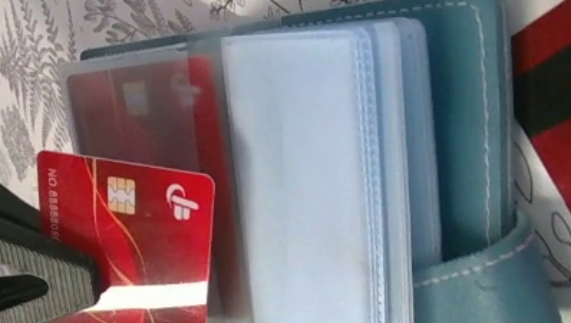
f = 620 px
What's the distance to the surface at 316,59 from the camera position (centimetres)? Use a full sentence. The range from the camera to the surface at 316,59 is 13.5 cm.
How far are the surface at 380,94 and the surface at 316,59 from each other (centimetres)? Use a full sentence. Between the surface at 380,94 and the surface at 316,59, the distance is 1.8 cm.
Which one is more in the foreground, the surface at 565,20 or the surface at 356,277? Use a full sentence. Looking at the surface at 565,20 and the surface at 356,277, the camera sits closer to the surface at 565,20.
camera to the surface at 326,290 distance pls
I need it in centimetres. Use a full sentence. Looking through the camera, the surface at 326,290 is about 15.0 cm away.
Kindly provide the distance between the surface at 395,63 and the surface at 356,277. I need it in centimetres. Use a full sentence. The straight-line distance between the surface at 395,63 and the surface at 356,277 is 4.8 cm.
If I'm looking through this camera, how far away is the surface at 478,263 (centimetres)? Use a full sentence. The depth of the surface at 478,263 is 11.9 cm.
